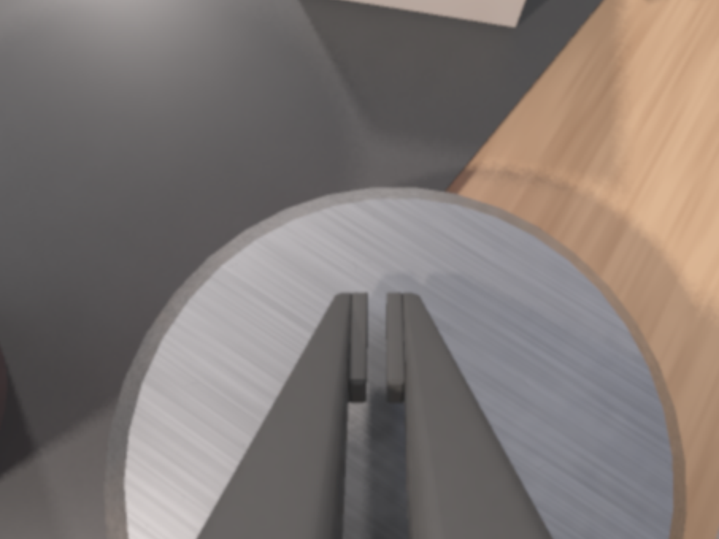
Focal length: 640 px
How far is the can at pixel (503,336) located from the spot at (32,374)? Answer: 0.091 m.
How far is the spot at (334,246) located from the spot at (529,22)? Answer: 0.096 m.
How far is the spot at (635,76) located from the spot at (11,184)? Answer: 0.148 m.
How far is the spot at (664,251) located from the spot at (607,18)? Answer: 0.066 m.
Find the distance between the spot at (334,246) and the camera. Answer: 0.100 m.
